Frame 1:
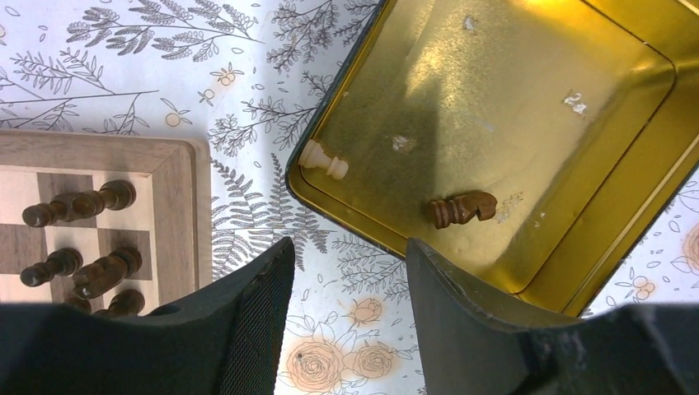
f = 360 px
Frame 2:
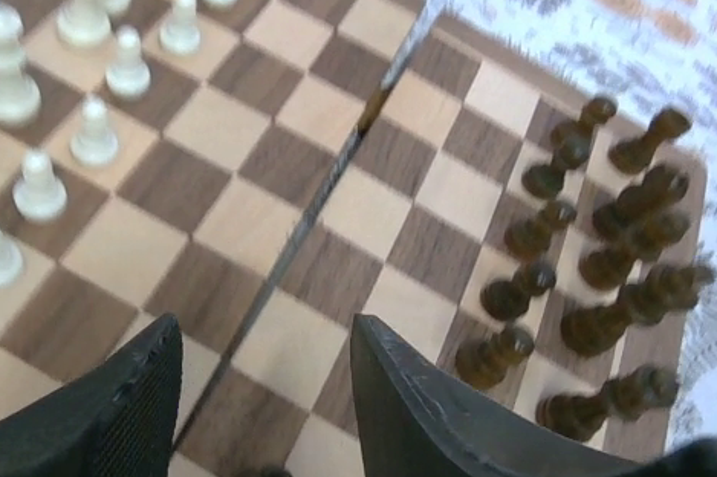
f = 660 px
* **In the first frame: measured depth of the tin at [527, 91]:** 8.2 inches
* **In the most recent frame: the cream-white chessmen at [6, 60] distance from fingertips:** 4.8 inches
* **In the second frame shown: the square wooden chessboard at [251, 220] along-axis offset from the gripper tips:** 2.8 inches
